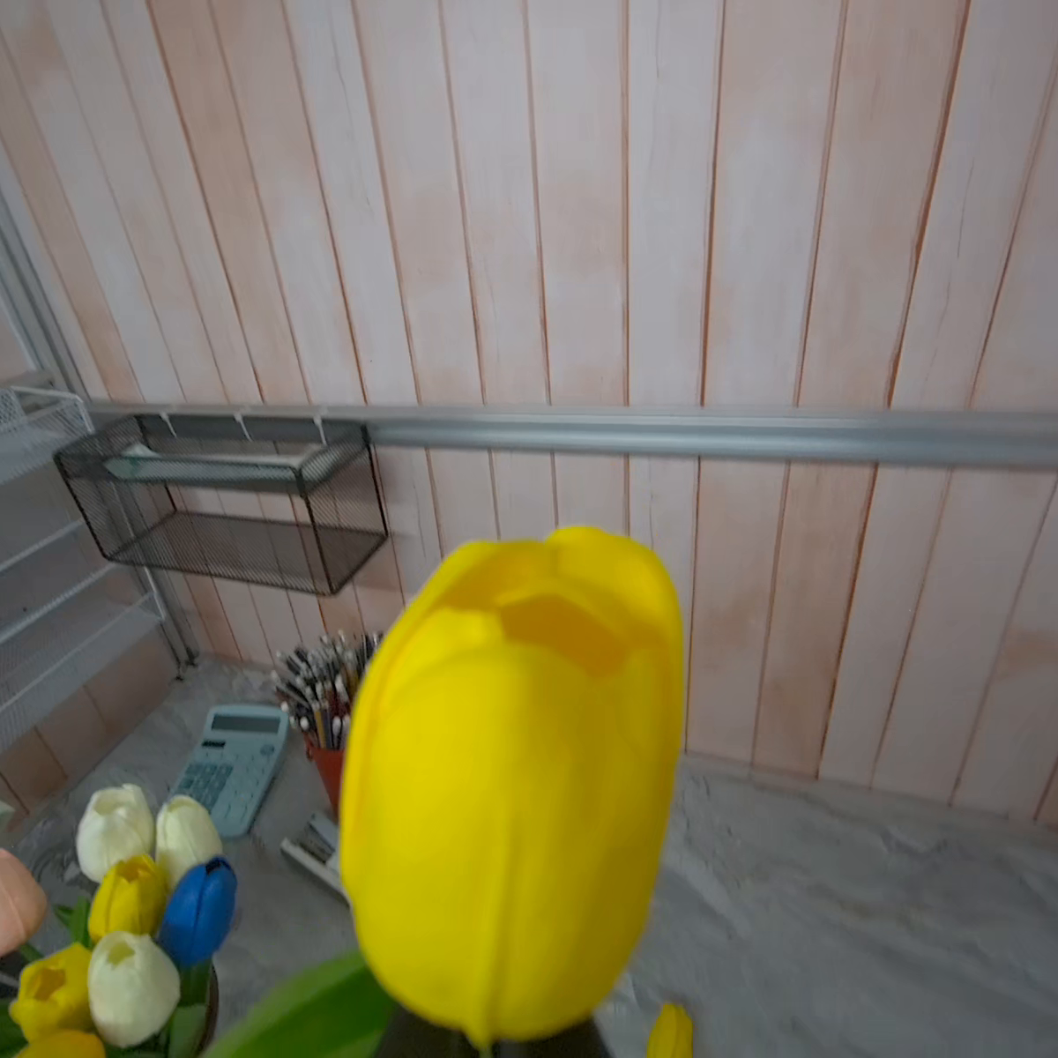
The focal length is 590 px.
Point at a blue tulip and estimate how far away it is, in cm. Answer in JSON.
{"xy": [203, 901], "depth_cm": 29.8}
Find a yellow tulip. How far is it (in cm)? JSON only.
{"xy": [132, 894], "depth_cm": 29.0}
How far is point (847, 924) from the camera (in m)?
0.529
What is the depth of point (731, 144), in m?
0.419
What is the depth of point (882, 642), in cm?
54.3
